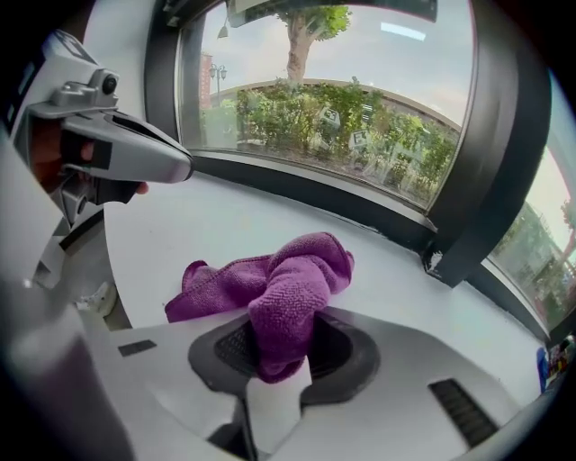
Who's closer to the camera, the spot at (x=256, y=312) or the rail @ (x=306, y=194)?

spot at (x=256, y=312)

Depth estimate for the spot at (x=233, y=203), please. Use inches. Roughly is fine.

10

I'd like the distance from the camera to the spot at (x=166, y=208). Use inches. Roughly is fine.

9

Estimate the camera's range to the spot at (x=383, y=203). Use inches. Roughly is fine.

8

